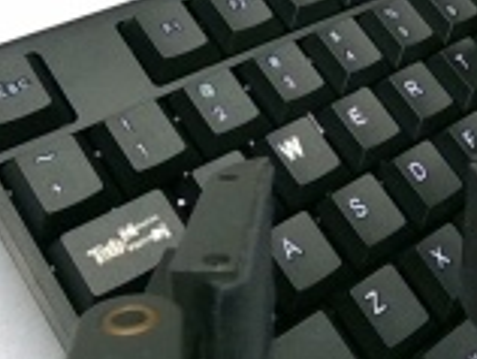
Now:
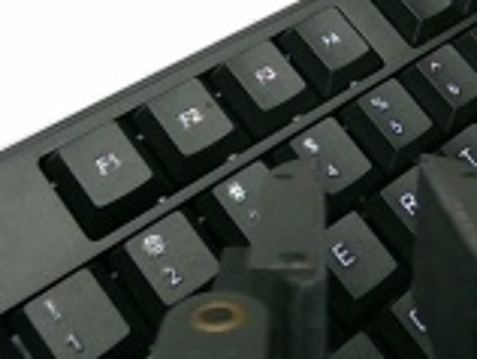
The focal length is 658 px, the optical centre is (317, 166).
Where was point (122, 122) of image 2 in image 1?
[185, 3]
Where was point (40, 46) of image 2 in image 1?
out of view
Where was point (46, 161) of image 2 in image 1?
[123, 25]
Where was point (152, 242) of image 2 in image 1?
[206, 88]
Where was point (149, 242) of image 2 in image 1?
[203, 88]
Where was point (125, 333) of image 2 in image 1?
[181, 148]
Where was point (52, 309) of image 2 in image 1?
[127, 125]
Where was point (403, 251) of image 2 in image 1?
[405, 123]
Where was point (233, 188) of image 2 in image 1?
[271, 58]
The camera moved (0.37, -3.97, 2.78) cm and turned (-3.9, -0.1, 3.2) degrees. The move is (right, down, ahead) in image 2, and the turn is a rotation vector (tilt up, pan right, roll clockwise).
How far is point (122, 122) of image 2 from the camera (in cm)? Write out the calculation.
In image 1: (185, 3)
Lens distortion: small
With the camera's turn undone = (185, 3) rotated by (3.9, 0.1, -3.2) degrees = (173, -38)
Disparity in y = -38 - 122 = -160 px
Pixels from centre = -38 - 166 = -204 px
Depth = (focal length * move down - pixels from centre * move ahead) / disparity = (658 * (-3.97) - (-204) * 2.78) / (-160) = (-2612.26 - (-567.12)) / (-160) = -2045.14 / (-160) = 12.8 cm
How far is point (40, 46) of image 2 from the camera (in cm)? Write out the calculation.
In image 1: out of view, so can't triangulate
Depth ~ 15.4 cm
